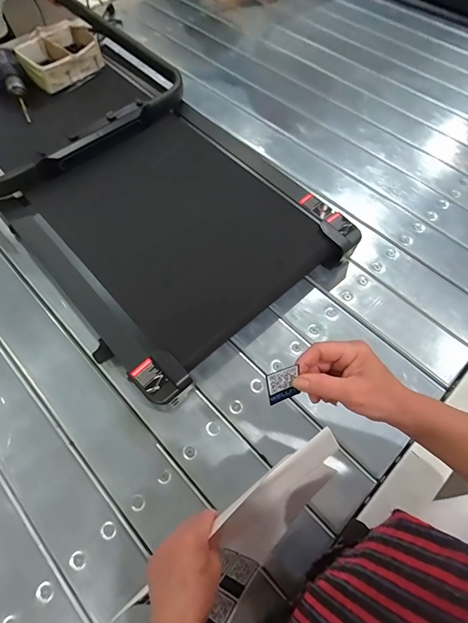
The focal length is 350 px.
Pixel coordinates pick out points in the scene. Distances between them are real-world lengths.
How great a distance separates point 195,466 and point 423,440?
32.9 centimetres

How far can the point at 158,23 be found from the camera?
1.32 metres

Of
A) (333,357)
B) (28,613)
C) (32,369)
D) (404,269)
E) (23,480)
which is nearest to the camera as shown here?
(333,357)

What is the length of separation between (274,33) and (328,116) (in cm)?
47.3

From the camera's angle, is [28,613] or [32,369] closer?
[28,613]

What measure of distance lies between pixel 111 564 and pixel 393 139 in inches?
42.51

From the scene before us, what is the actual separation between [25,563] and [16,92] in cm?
98.2

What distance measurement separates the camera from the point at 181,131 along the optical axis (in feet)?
2.59

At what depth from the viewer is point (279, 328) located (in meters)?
0.65

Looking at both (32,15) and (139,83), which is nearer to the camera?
(139,83)

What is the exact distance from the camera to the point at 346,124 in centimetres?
104.5

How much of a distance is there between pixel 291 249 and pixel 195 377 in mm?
306

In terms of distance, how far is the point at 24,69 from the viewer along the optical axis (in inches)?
34.11

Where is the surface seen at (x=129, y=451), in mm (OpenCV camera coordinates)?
(-163, 219, 552)

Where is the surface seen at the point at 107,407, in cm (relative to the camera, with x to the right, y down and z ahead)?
(-21.0, 16.0, 58.7)

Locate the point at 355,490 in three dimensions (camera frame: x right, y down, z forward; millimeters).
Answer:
(183, 270, 533)

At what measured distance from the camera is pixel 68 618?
1.498 feet

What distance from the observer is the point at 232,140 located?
0.81 m

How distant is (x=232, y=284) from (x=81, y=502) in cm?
46.2

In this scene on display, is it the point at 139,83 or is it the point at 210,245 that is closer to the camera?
the point at 210,245

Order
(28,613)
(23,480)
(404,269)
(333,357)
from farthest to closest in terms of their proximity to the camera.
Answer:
(404,269) → (23,480) → (28,613) → (333,357)

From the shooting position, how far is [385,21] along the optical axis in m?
1.26

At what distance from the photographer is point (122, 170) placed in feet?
2.42
